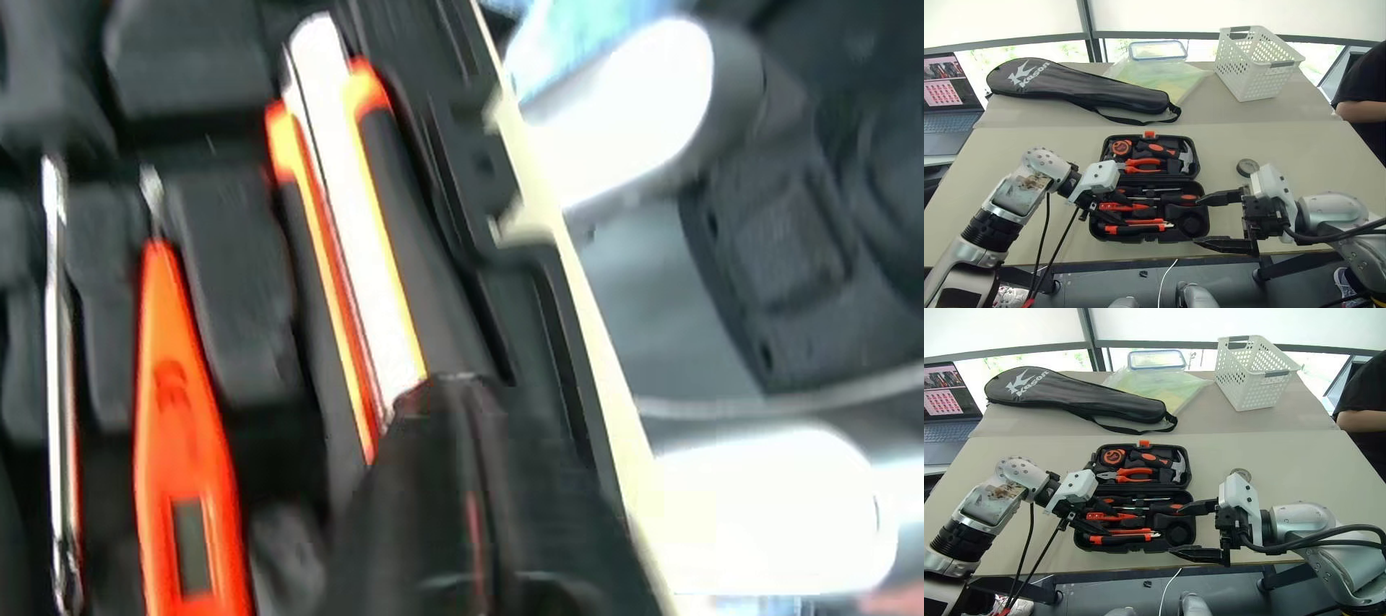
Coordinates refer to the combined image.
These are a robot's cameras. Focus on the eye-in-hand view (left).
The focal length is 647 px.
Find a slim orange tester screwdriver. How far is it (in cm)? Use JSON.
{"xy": [186, 489], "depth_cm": 11.3}
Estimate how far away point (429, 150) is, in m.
0.14
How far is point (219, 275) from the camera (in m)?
0.13
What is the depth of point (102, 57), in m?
0.15
